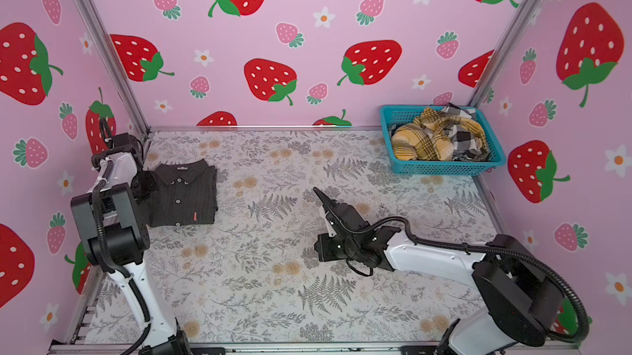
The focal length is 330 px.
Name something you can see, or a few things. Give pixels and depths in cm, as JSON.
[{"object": "teal plastic basket", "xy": [391, 115], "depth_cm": 117.5}, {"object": "yellow plaid shirt", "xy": [429, 137], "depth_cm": 108.0}]
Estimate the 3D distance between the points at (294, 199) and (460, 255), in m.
0.58
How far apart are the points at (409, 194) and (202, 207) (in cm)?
64.8
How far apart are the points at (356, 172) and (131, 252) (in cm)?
74.6
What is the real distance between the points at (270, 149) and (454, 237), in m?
0.64
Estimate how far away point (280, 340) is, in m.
0.79
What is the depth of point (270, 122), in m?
1.25
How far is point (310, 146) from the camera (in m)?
1.19
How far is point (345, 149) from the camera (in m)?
1.18
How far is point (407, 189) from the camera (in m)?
1.07
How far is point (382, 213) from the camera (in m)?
1.01
